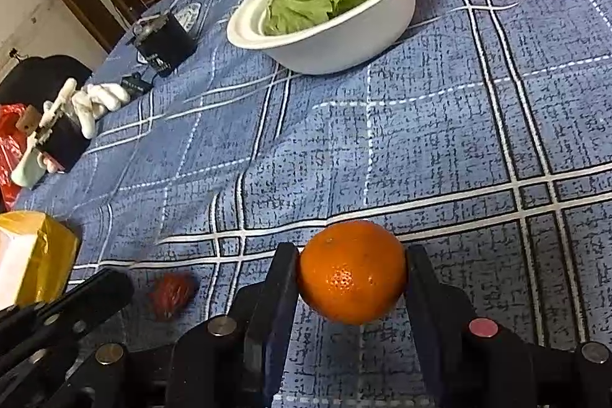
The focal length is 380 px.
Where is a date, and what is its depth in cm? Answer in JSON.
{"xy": [172, 293], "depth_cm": 18.4}
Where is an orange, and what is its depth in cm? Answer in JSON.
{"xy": [351, 271], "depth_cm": 10.2}
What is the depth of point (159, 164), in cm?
27.8
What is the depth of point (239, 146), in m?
0.252
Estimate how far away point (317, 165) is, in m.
0.209
